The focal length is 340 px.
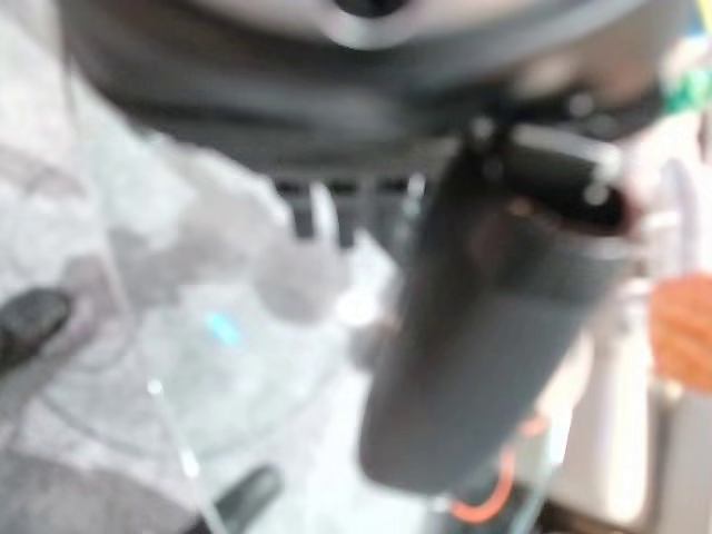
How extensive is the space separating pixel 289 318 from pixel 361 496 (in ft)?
0.495

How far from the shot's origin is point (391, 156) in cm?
7.9

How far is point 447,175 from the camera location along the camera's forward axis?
6.5cm

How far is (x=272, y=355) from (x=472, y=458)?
0.201m

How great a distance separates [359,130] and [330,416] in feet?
0.797

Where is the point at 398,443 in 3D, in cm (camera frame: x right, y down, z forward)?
(0.7, 4.2, 8.6)

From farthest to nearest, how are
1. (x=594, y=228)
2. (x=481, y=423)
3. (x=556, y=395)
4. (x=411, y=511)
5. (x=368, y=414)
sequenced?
(x=556, y=395)
(x=411, y=511)
(x=368, y=414)
(x=481, y=423)
(x=594, y=228)

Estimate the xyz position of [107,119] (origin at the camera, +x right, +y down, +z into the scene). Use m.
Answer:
(-0.165, -0.099, 0.208)

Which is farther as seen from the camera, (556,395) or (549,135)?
(556,395)

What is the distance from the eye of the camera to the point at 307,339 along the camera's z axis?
0.266 metres

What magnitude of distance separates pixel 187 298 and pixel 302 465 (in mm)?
145

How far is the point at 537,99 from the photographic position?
5.5 centimetres

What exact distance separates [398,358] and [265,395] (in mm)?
201

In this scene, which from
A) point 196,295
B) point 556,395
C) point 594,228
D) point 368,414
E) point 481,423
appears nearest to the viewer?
point 594,228

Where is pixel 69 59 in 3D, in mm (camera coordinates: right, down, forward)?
(-60, -44, 66)

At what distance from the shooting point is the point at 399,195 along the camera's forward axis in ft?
0.435

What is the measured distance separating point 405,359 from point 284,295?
20.3 cm

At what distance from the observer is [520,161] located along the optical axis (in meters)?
0.054

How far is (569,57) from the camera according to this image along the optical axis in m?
0.049

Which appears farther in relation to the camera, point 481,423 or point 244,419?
point 244,419

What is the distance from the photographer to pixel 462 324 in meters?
0.061

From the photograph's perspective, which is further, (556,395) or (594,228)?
(556,395)

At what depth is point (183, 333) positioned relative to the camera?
0.225 meters
